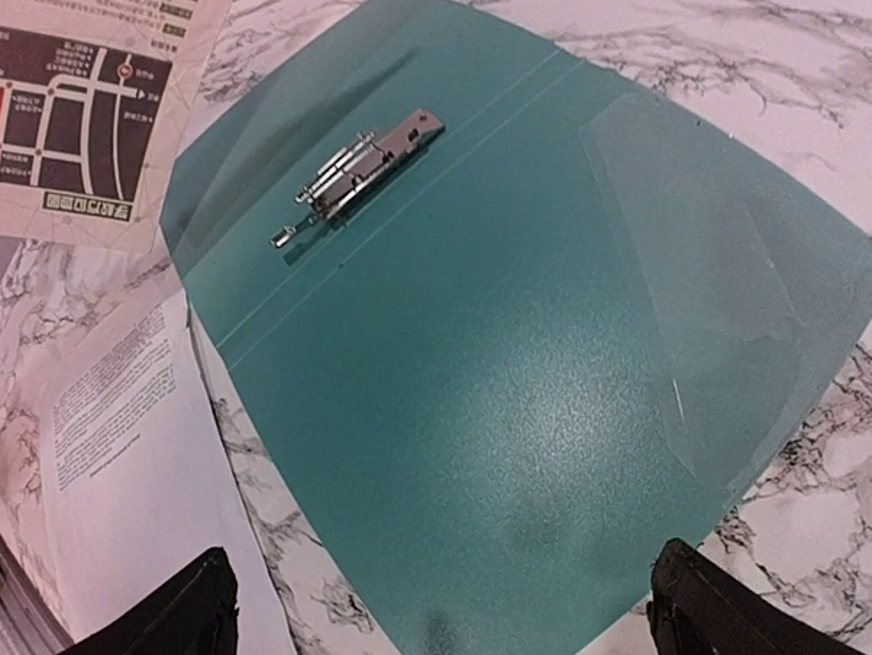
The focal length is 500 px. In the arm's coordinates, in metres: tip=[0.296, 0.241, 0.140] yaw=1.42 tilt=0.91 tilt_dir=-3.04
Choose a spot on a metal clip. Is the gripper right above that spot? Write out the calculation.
Metal clip: pixel (367, 161)
Spot straight below the gripper: (528, 557)
Error right in the image ≈ -0.079 m
Error up in the image ≈ 0.231 m
Image right, in the arm's axes = (cos(yaw), sin(yaw)) = (cos(1.42), sin(1.42)) = (0.150, 0.989)
Image up, in the arm's axes = (-sin(yaw), cos(yaw)) = (-0.989, 0.150)
Move = error right × image right + error up × image up = -0.079 × (0.150, 0.989) + 0.231 × (-0.989, 0.150) = (-0.240, -0.043) m
New position = tip + move = (0.296, 0.241) + (-0.240, -0.043) = (0.056, 0.198) m
Distance to move = √((-0.240)² + (-0.043)²) = 0.244 m
Lined up (within 0.02 m)? 0.244 ≥ 0.02, so no
